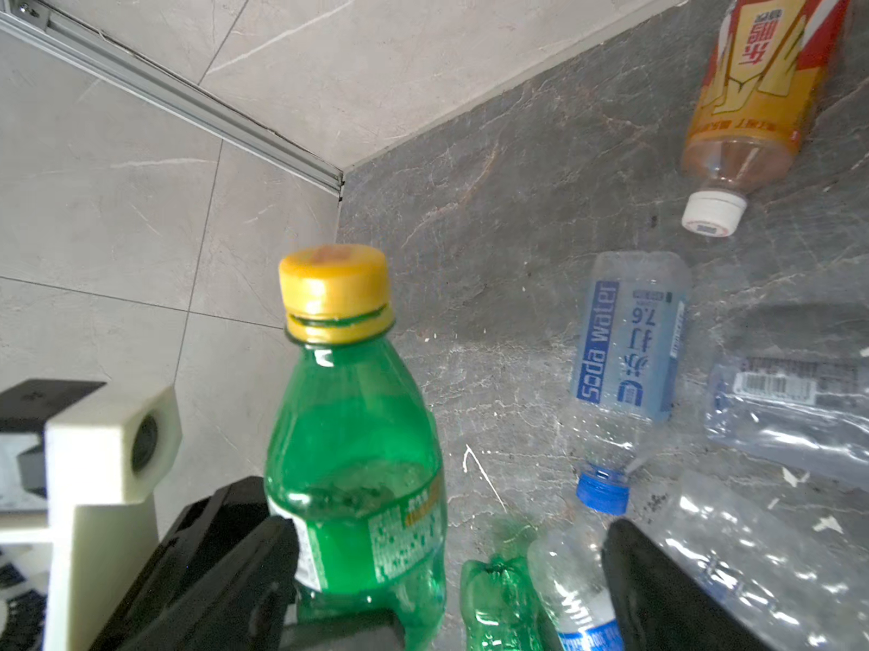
### Does nudging the green bottle at <372, 476> toward the right edge of the picture mean closing in on the white cap at <716, 209> sideways?
Yes

### Seen from the camera, to align the gripper with the orange-labelled bottle at <778, 37>, should I move the gripper right or left?
Right

### Suppose a detector swapped the horizontal pixel positions of the green bottle at <372, 476> and the orange-labelled bottle at <778, 37>, with x growing rightward. Would the x-value it gives the green bottle at <372, 476> be too large or too small?
Too large

### If the image gets a direction arrow showing which way the white cap at <716, 209> must move to reach the gripper, does it point right or left?
Left

### If pixels are streamed from the bottom row upward, does the white cap at <716, 209> arrive after the green bottle at <372, 476>?
Yes

### If this scene were split into depth-ordered layers for compositing, would the layer for the green bottle at <372, 476> sit below the layer for the orange-labelled bottle at <778, 37>?
No

